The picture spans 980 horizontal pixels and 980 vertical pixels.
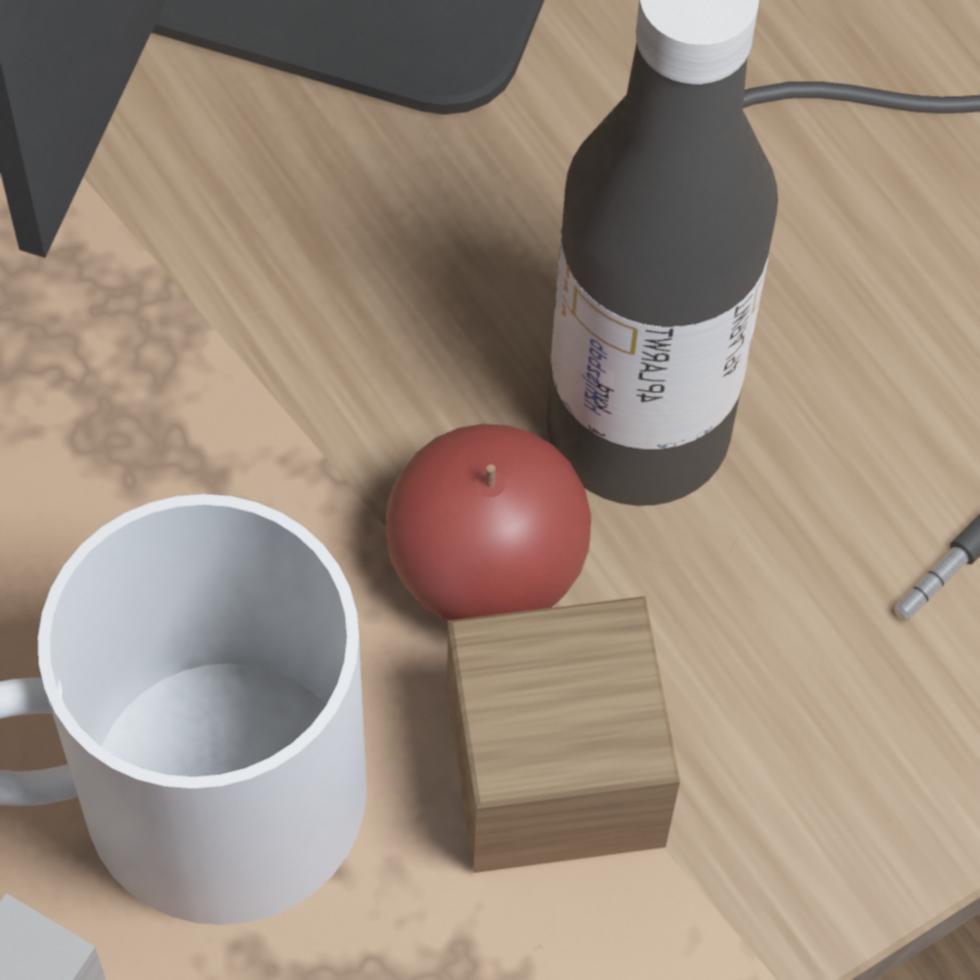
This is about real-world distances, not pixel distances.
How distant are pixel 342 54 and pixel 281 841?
0.998 ft

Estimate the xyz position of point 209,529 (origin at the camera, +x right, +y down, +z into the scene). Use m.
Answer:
(-0.078, 0.011, 0.806)

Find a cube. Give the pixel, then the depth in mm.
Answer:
(561,734), 825 mm

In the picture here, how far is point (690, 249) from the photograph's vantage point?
0.79 meters

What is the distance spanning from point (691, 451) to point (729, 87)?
0.17m

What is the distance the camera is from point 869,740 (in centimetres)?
89.0

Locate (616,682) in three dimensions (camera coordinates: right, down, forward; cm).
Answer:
(3.6, 5.5, 83.2)

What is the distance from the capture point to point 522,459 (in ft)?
2.84

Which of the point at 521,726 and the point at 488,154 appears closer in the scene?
the point at 521,726

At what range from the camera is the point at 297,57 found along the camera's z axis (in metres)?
0.99

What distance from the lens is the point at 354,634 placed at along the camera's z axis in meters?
0.78

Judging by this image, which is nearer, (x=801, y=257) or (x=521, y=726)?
(x=521, y=726)

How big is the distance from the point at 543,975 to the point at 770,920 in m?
0.07

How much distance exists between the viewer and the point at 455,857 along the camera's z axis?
86.9cm

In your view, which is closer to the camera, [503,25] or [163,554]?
[163,554]

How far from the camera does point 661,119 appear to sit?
0.76 meters

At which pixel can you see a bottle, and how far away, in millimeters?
(662, 262), 795 millimeters

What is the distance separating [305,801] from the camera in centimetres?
79.4

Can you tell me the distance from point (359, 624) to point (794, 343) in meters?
0.17
